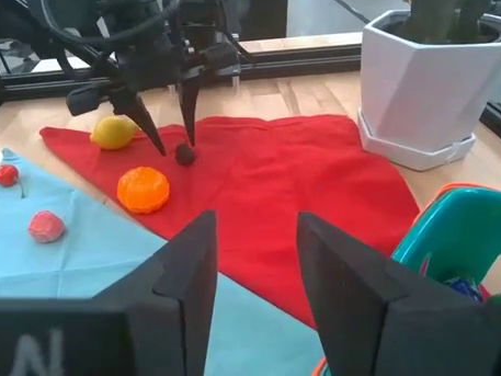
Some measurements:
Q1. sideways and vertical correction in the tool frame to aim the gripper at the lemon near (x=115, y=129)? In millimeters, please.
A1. You'd move 146 millimeters to the left and 47 millimeters down.

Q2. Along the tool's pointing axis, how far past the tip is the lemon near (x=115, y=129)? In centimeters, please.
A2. Around 34.4 centimeters to go.

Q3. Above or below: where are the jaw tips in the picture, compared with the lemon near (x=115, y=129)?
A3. In the picture, the jaw tips are below the lemon near (x=115, y=129).

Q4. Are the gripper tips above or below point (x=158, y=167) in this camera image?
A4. In the camera image, the gripper tips are below point (x=158, y=167).

